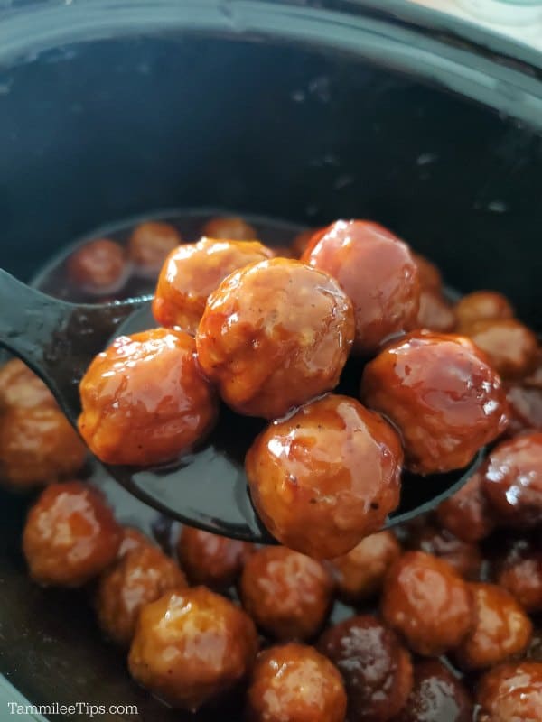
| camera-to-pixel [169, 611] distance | 0.220 metres. |
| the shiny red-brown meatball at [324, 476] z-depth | 0.185 metres. |
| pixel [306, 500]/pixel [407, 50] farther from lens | Pixel [407, 50]. |
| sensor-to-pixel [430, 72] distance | 0.248 metres. |
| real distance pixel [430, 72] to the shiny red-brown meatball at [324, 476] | 0.111 metres. |
